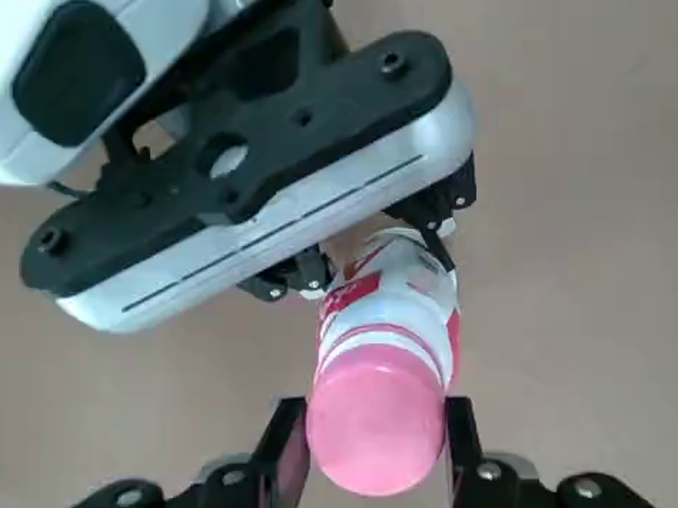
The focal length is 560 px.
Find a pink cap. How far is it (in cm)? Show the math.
Pixel: (376, 412)
Endpoints: (376, 345), (376, 495)
Size in pixels = 495 - 345 = 150 px
Real size ≈ 3.7 cm
Depth = focal length * real size / size in pixels = 560 * 3.7 / 150 = 13.8 cm
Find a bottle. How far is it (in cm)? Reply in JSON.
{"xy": [389, 319], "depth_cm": 16.3}
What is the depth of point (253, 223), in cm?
13.6
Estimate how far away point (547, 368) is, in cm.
35.0
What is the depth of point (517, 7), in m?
0.33
